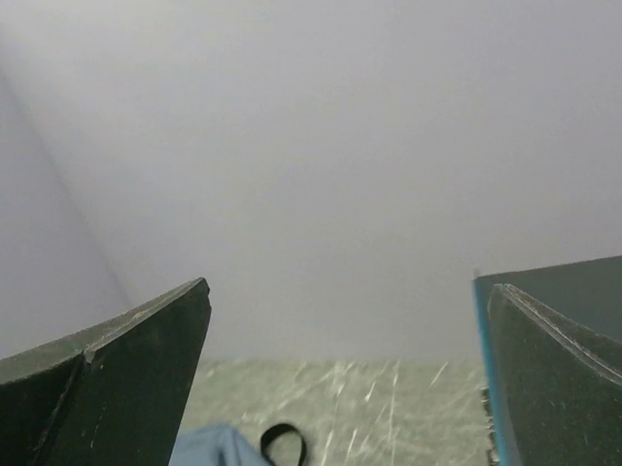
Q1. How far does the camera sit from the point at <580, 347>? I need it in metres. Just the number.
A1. 0.087

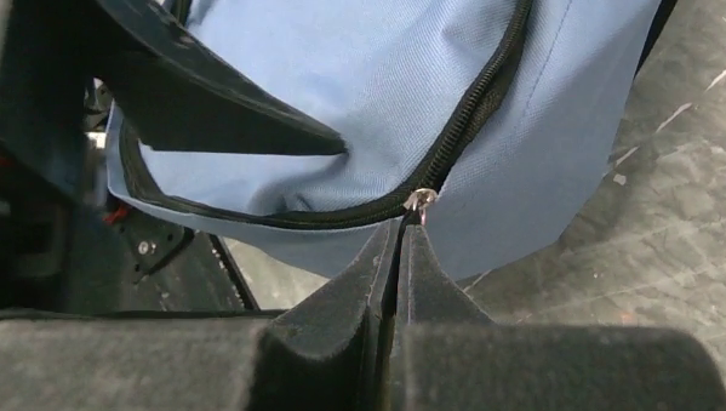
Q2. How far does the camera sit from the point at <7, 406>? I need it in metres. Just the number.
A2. 0.034

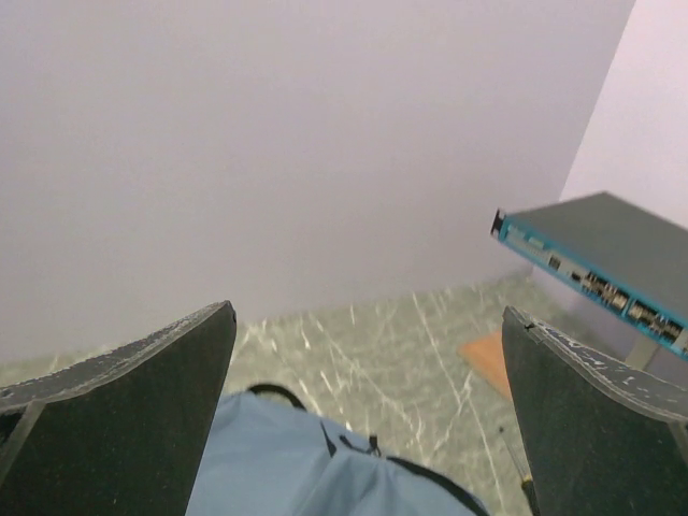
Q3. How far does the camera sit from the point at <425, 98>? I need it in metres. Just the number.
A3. 0.780

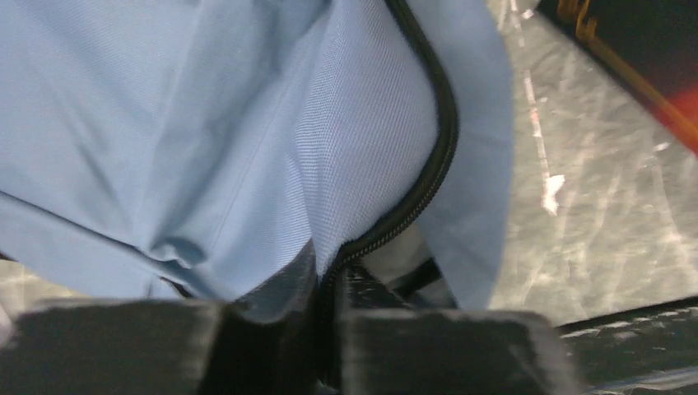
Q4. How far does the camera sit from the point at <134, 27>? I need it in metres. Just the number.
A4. 0.196

